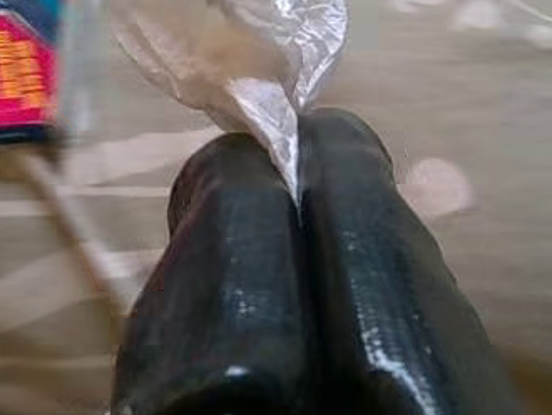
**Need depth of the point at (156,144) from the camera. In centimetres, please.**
22.9 cm

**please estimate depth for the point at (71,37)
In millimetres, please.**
239 mm

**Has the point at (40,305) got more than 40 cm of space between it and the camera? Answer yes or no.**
no

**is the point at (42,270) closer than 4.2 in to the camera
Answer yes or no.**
no

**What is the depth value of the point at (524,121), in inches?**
8.7 in

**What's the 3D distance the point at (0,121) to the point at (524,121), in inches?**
7.1 in

